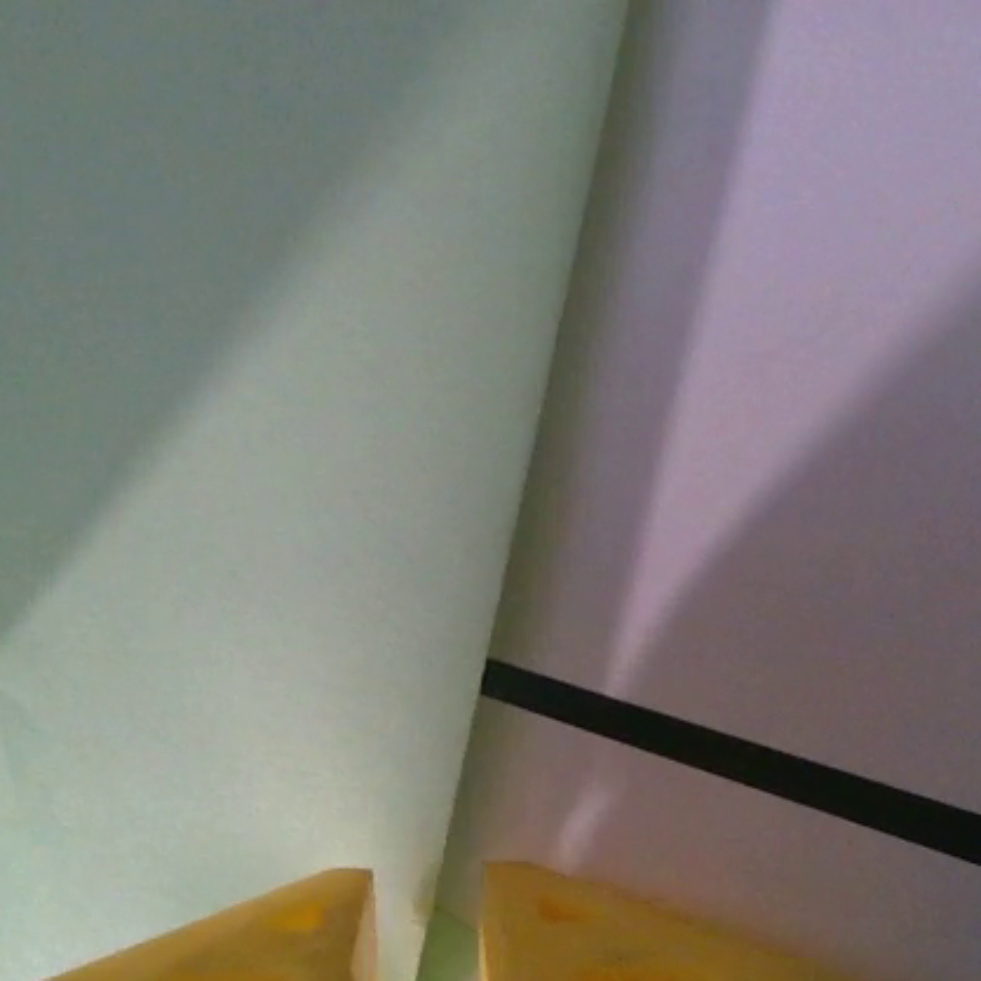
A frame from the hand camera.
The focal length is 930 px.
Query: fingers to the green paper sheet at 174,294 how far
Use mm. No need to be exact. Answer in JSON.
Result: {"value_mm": 71}
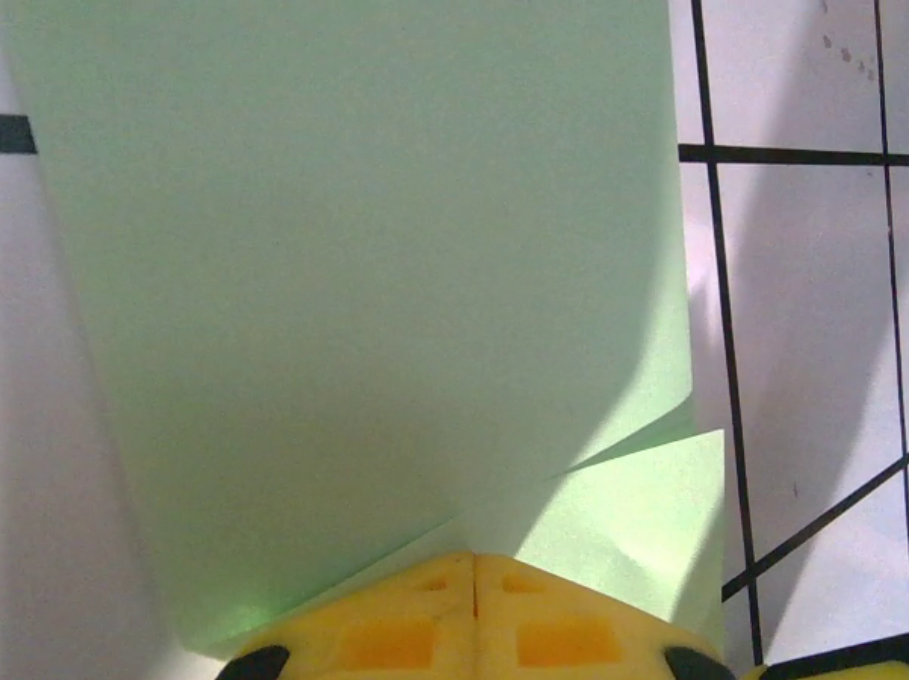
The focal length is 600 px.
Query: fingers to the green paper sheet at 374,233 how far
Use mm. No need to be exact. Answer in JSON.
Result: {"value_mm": 55}
